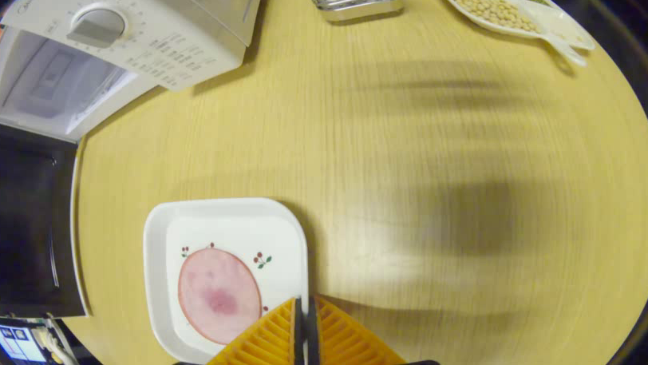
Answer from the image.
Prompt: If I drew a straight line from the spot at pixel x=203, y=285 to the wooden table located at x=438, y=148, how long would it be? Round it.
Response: 19 cm.

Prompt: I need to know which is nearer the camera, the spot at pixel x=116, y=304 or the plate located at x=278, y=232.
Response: The plate located at x=278, y=232.

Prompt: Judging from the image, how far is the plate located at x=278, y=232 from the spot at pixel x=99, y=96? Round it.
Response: 33 cm.

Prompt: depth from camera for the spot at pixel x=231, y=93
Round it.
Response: 20 cm.

